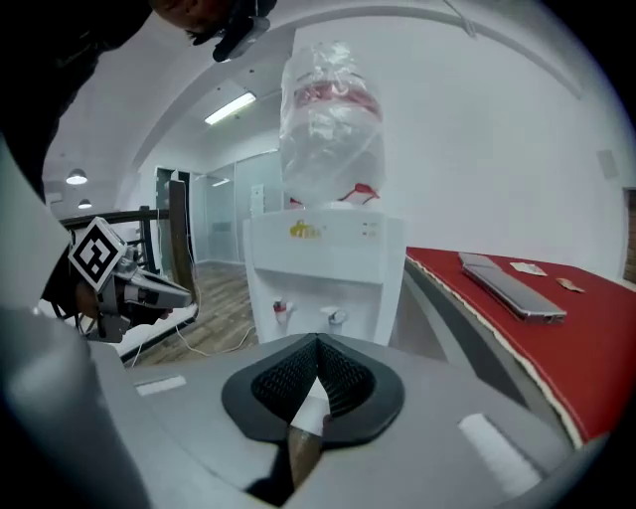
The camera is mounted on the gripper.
Find the depth of the surface at (288, 174). Use centimetres. -> 27 cm
Say how far the surface at (213, 290) is from the surface at (364, 320). Use centimetres. -> 210 cm
What's the camera's distance to the surface at (306, 128)? Use centimetres. -> 21 cm
Find the distance between the surface at (417, 175) and the camera. Use centimetres. -> 40 cm
